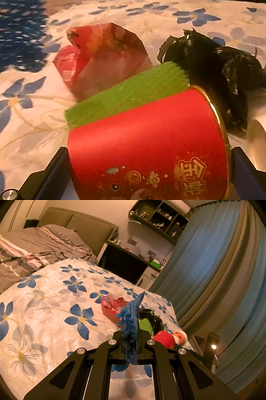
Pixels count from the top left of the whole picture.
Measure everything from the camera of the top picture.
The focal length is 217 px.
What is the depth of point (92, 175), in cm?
10.6
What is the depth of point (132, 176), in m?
0.10
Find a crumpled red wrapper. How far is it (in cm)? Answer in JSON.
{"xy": [102, 55], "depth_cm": 23.9}
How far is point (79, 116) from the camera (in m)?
0.18
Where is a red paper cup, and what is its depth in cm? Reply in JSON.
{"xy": [151, 153], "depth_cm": 10.6}
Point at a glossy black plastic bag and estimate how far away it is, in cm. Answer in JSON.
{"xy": [218, 69], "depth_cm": 19.0}
